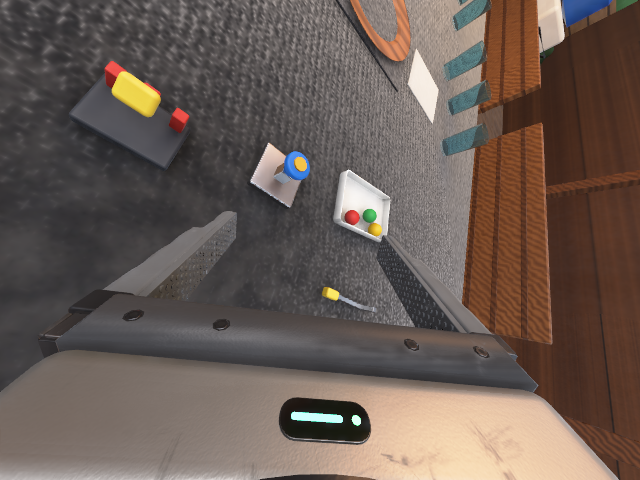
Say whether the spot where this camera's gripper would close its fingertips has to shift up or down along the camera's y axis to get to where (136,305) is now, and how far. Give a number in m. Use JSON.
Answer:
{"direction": "down", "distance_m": 0.023}

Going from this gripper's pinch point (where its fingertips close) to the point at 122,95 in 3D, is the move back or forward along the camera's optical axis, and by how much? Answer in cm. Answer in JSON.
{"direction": "forward", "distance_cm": 2.2}

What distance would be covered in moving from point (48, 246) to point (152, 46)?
0.296 metres

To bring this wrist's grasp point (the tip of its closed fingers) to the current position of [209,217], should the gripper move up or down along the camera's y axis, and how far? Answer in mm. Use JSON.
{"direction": "up", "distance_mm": 32}

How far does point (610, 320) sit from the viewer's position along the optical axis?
298.6 cm

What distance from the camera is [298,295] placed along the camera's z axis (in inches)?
17.97

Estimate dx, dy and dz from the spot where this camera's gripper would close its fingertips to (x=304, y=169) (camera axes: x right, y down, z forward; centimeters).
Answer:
(-1.7, -11.3, 17.4)

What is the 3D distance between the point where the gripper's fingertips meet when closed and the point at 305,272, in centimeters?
27.3

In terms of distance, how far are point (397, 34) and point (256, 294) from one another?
0.946 meters

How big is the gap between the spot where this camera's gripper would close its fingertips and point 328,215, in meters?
0.322

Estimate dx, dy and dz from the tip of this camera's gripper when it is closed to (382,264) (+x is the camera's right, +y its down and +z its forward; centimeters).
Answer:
(6.2, 2.4, -1.0)

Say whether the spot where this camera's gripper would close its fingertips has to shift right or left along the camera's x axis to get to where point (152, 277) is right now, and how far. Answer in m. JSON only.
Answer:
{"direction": "left", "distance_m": 0.062}

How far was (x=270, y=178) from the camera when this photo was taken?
0.415 meters

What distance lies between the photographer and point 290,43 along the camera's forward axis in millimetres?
491

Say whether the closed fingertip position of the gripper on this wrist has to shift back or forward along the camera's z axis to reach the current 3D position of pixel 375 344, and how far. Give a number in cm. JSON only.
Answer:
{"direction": "back", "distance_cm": 13.7}

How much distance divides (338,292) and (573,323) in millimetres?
4502

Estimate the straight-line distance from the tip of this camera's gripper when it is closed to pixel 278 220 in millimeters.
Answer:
244

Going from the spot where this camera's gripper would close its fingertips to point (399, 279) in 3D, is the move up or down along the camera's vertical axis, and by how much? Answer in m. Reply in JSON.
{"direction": "down", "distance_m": 0.031}

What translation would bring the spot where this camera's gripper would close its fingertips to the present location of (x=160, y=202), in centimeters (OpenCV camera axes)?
(-21.1, -4.8, 11.3)

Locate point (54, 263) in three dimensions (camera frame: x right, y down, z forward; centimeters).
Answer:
(-29.0, 2.6, 25.4)
